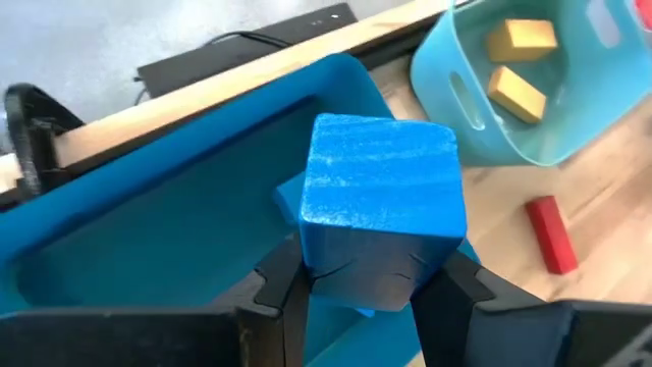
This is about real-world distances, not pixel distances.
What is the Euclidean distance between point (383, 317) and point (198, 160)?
7.0 inches.
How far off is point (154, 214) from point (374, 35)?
8.9 inches.
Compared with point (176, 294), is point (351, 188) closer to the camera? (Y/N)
Y.
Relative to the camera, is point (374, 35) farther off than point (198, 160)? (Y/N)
Y.
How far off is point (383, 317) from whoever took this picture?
9.8 inches.
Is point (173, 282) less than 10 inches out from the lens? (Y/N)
Y.
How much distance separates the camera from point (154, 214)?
8.8 inches.
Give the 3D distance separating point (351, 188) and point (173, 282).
7.9 inches.
